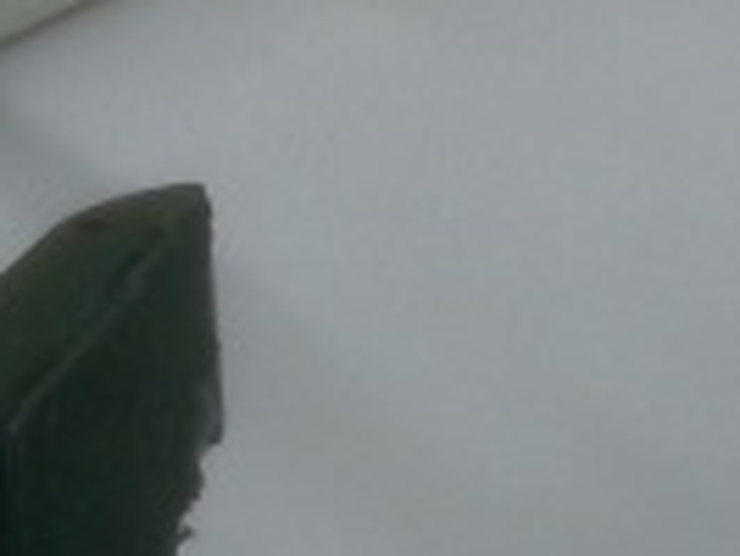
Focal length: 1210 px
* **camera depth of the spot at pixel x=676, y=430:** 243mm
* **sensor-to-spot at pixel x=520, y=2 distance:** 357mm
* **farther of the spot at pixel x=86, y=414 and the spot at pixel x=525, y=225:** the spot at pixel x=525, y=225
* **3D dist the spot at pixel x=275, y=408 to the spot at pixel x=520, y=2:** 157mm
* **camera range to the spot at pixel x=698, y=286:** 268mm
